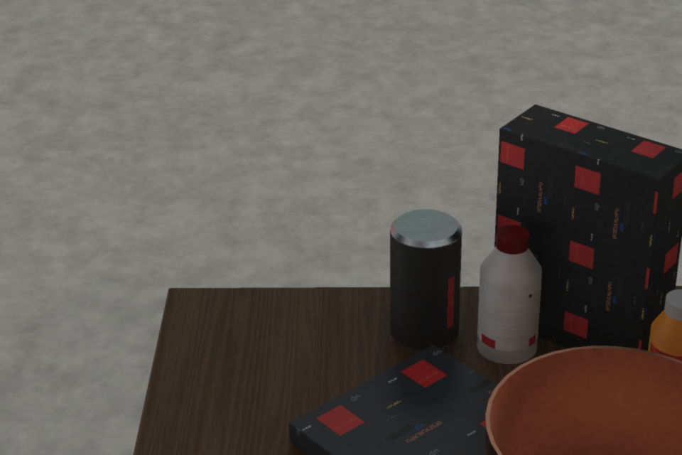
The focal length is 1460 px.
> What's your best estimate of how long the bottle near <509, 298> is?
approx. 0.13 m
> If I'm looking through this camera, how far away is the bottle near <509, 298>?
approx. 1.32 m
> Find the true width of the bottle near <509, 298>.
approx. 0.06 m
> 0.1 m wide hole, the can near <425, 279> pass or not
yes
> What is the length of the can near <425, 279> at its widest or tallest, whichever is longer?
approx. 0.13 m
